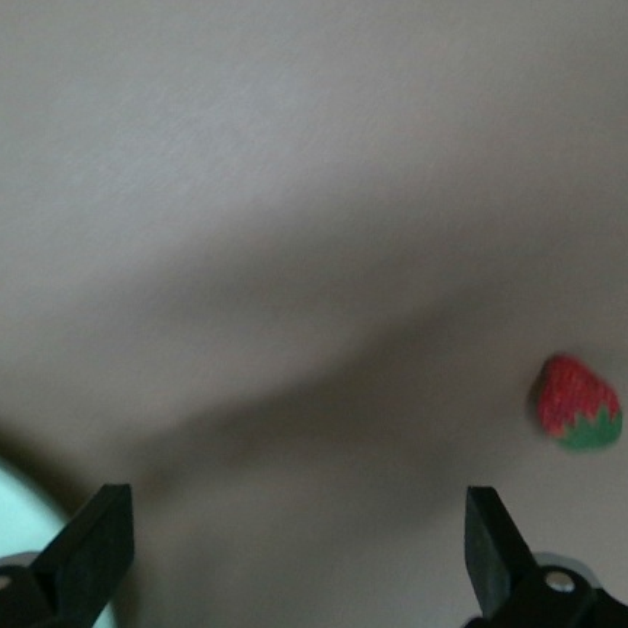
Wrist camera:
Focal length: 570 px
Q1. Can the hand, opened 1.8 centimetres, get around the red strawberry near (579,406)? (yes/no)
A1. No.

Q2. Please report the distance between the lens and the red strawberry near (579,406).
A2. 21.8 centimetres from the camera.

